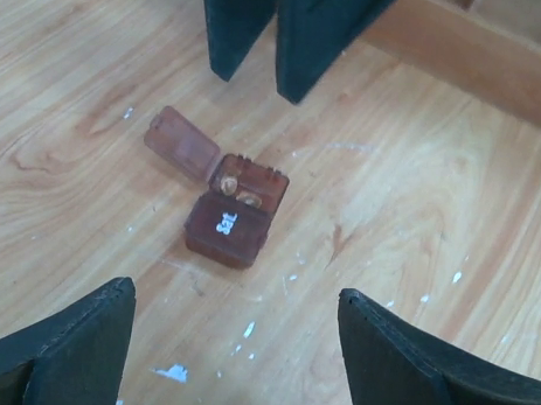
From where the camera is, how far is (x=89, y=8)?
0.320m

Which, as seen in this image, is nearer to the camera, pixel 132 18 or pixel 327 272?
pixel 327 272

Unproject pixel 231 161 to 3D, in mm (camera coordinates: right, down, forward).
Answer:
(-21, -22, 248)

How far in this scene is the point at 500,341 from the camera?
0.821ft

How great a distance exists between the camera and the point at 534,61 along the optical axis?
0.310 metres

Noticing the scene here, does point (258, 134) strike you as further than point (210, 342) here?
Yes

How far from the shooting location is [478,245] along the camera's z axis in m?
0.280

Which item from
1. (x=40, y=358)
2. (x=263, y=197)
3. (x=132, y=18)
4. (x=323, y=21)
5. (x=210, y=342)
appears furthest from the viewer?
(x=132, y=18)

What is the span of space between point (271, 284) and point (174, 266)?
0.171 feet

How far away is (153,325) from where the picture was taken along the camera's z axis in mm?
218

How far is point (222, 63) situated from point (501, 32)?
0.602 feet

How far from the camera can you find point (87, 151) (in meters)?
0.261

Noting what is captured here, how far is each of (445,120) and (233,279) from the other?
0.193 metres

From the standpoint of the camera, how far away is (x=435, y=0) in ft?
1.026

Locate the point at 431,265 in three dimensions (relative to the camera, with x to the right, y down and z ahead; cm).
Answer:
(9.2, 3.7, 26.6)

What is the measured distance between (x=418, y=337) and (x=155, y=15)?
30.3 centimetres

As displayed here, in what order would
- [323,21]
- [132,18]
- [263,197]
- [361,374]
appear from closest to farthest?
[361,374], [323,21], [263,197], [132,18]

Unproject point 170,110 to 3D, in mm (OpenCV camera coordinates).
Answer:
(-52, -47, 237)

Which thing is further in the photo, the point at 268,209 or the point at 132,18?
the point at 132,18

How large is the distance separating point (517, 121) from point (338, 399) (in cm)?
24.4

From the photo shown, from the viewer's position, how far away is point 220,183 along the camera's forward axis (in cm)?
24.0

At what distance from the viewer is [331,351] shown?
0.750 ft
